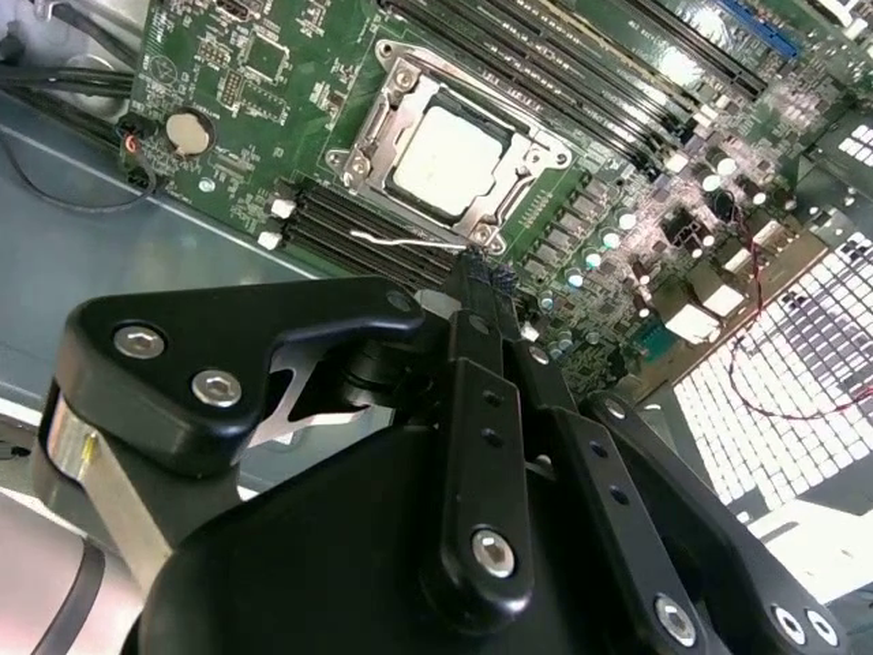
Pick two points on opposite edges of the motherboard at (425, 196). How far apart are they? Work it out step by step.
True size ≈ 30.7 cm
Edge pixels: (175, 196), (794, 196)
Size in the image = 794 − 175 = 619 px
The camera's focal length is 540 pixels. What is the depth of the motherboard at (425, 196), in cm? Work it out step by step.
Depth = focal length × true size / size in the image = 540 × 30.7 / 619 = 26.8 cm
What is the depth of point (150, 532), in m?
0.064
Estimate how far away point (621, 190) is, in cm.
26.5
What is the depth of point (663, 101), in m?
0.237
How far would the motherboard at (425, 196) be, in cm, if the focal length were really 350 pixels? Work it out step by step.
Depth = focal length × true size / size in the image = 350 × 30.7 / 619 = 17.4 cm
